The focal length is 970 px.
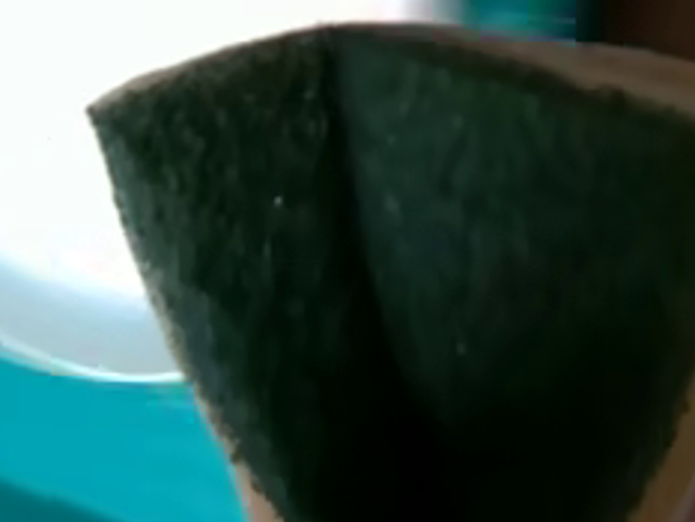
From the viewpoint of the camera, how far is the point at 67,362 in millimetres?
269

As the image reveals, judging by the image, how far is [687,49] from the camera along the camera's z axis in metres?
0.181

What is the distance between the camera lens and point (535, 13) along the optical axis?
18.9cm

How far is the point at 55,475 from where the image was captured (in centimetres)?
30.3

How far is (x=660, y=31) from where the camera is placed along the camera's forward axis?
0.181 meters

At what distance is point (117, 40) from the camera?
0.750 feet

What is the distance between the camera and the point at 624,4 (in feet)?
0.597

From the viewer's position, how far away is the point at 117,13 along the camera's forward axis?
22.6 centimetres

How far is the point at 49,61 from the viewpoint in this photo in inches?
9.38
